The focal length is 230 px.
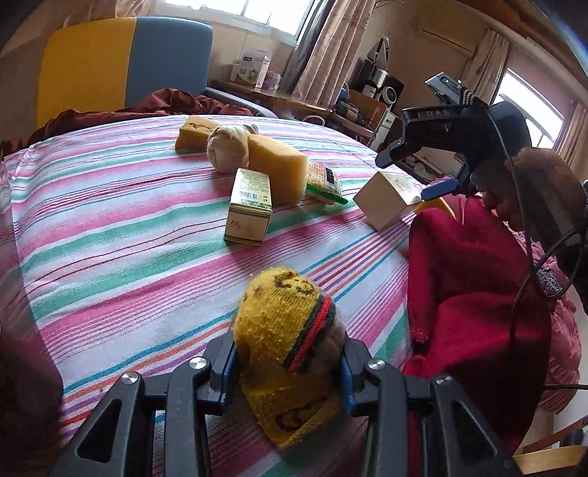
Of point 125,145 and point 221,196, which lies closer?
point 221,196

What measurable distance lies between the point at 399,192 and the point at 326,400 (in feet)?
0.72

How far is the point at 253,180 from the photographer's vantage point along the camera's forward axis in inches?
7.25

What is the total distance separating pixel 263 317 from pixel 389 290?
13.8 cm

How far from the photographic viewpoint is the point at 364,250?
0.719 feet

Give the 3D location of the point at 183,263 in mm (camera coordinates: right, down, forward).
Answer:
(-70, 15, 136)

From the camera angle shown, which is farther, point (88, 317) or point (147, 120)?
point (147, 120)

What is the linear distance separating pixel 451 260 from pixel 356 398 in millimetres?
154

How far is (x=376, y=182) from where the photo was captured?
0.24 meters

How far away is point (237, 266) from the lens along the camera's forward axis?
151 mm

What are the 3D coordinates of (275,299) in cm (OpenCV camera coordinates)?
(-0.7, 2.4, 9.0)

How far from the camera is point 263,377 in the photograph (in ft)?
0.27

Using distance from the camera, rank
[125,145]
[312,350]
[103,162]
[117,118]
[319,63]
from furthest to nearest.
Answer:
[319,63], [117,118], [125,145], [103,162], [312,350]

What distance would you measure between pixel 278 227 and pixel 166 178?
12.8 cm

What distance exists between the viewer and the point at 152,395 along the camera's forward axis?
0.06 m

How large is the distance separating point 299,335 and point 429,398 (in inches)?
2.17

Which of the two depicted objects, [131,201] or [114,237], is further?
[131,201]

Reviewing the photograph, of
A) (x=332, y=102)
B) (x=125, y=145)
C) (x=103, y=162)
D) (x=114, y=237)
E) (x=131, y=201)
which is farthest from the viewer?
(x=332, y=102)

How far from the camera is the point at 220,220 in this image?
0.18 m

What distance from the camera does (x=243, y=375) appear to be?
0.288ft

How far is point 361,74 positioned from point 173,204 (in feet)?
8.62

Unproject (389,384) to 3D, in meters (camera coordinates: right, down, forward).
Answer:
(0.032, 0.048, 0.062)

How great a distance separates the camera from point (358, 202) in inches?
10.40
